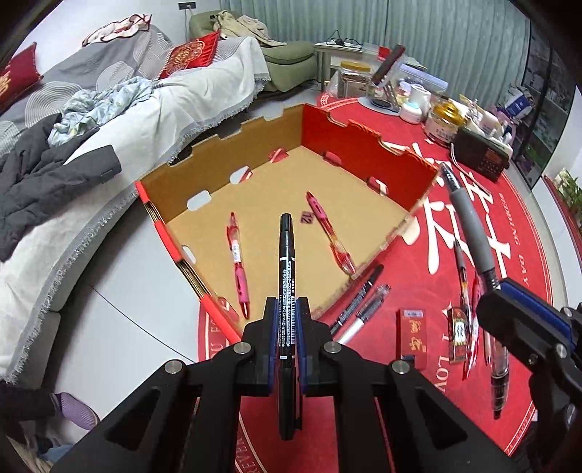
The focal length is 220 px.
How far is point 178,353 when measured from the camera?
581 millimetres

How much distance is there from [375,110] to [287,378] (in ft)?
2.18

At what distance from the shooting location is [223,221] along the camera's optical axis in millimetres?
290

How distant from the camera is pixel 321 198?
30.7 centimetres

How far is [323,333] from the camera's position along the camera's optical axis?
3.47 inches

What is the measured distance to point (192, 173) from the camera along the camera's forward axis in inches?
10.80

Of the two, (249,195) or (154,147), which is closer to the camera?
(249,195)

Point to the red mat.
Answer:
[527, 226]

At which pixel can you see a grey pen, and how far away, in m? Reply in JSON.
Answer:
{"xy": [469, 226], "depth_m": 0.074}

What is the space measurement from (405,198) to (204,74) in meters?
1.15

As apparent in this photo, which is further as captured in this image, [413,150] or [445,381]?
[413,150]

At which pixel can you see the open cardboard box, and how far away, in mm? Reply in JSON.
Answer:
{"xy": [367, 167], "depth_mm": 306}

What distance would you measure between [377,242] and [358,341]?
125 mm

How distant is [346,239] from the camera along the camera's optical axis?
0.878 ft

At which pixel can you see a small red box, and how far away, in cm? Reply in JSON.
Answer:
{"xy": [413, 336], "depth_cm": 19.1}

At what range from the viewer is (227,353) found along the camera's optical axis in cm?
7.3

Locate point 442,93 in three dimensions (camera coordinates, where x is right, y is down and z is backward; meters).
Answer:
(0.482, -0.476, -0.431)

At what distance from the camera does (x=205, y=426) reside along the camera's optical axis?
42 millimetres

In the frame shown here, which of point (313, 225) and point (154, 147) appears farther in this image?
point (154, 147)

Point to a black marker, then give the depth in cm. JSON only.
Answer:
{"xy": [287, 262], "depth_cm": 13.0}

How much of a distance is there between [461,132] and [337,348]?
541 mm

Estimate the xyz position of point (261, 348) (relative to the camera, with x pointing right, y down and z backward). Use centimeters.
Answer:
(-0.9, 3.8, -7.9)
